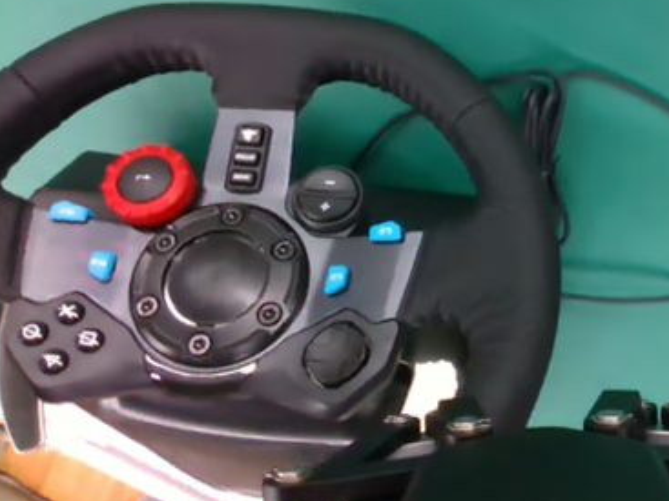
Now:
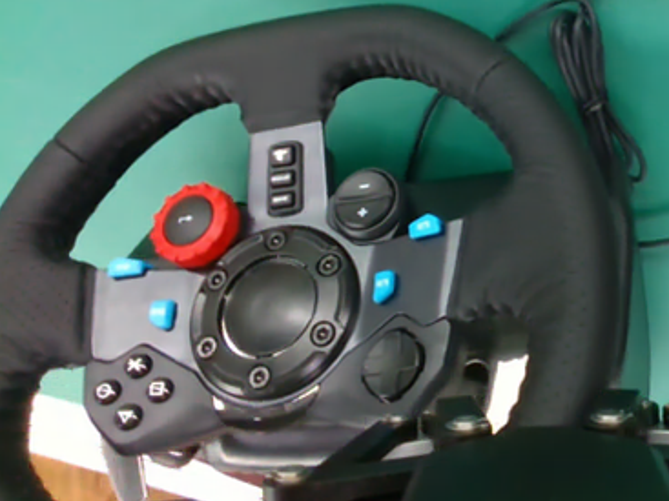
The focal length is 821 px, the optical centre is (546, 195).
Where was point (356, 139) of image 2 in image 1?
[309, 128]
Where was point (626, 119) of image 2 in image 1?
[562, 185]
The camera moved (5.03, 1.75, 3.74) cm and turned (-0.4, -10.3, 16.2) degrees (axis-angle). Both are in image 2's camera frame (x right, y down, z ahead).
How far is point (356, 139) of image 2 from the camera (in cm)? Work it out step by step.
In image 1: (309, 128)
Lens distortion: small
Without the rotation = (309, 128) rotated by (0.4, 10.3, -16.2) degrees = (451, 171)
Shift in x = 451 - 356 = 95 px
Pixels from centre = 451 - 546 = -95 px
Depth = (focal length * move right - pixels from centre * move ahead) / shift = (821 * 5.03 - (-95) * 3.74) / 95 = (4129.63 - (-355.3)) / 95 = 4484.93 / 95 = 47.2 cm
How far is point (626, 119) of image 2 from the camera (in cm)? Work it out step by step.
In image 1: (562, 185)
Lens distortion: small
Without the rotation = (562, 185) rotated by (0.4, 10.3, -16.2) degrees = (705, 154)
Shift in x = 705 - 626 = 79 px
Pixels from centre = 705 - 546 = 159 px
Depth = (focal length * move right - pixels from centre * move ahead) / shift = (821 * 5.03 - 159 * 3.74) / 79 = (4129.63 - 594.66) / 79 = 3534.97 / 79 = 44.7 cm
